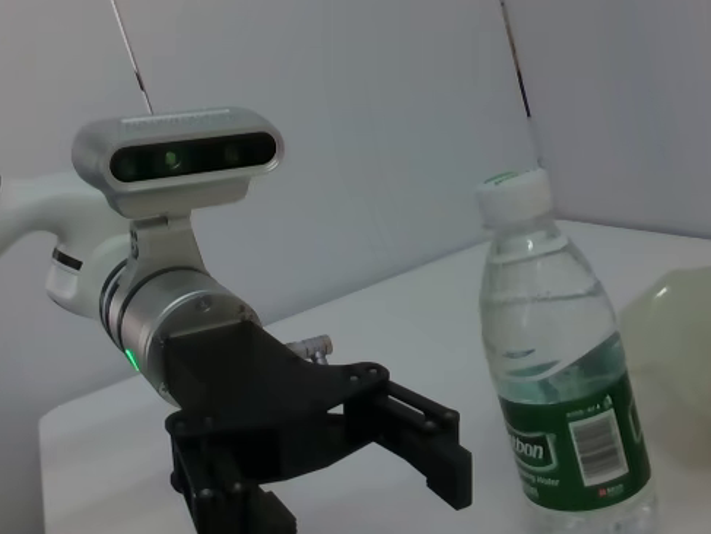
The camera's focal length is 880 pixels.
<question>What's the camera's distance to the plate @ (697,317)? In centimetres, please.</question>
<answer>54.6</answer>
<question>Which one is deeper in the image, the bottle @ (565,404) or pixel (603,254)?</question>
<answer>pixel (603,254)</answer>
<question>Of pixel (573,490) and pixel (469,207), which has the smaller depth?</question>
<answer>pixel (573,490)</answer>
